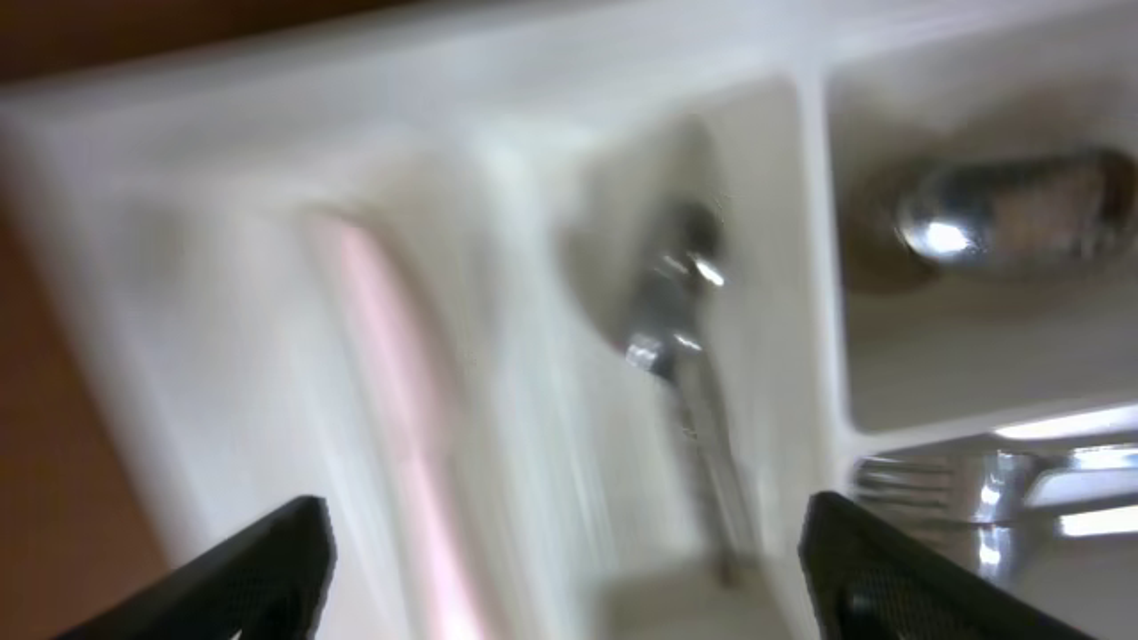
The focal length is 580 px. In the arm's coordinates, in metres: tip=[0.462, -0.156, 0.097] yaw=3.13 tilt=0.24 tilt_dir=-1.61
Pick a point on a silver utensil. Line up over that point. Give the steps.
Silver utensil: pixel (969, 486)
Spot straight below the gripper: (565, 357)
Offset right in the picture ≈ 0.144 m
Offset up in the picture ≈ -0.044 m
Picture right, in the arm's axes = (cos(yaw), sin(yaw)) = (cos(3.13), sin(3.13)) = (-1.000, 0.012)
Picture up, in the arm's axes = (-sin(yaw), cos(yaw)) = (-0.012, -1.000)
Move = offset right × picture right + offset up × picture up = 0.144 × (-1.000, 0.012) + (-0.044) × (-0.012, -1.000) = (-0.143, 0.046) m
Goal = tip + move = (0.462, -0.156) + (-0.143, 0.046) = (0.319, -0.110) m
Length of the move = √((-0.143)² + 0.046²) = 0.150 m
Lined up before moving (within 0.02 m)? 0.150 ≥ 0.02, so no
